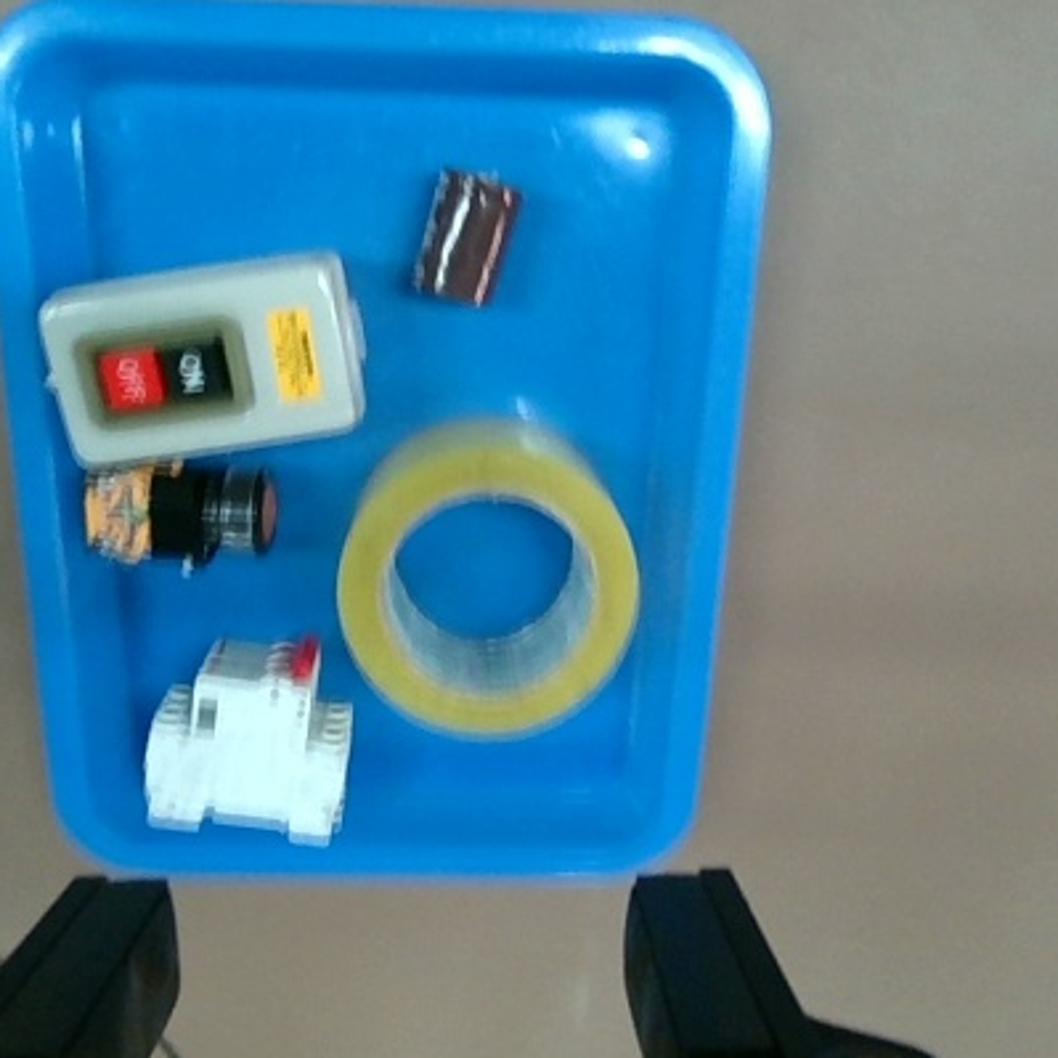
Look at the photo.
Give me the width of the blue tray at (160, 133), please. 26.3 centimetres
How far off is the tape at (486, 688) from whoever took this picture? 39.7 centimetres
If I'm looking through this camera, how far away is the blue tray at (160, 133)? 36.2 centimetres
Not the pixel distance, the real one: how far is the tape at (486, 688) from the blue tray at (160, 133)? 23.4 centimetres
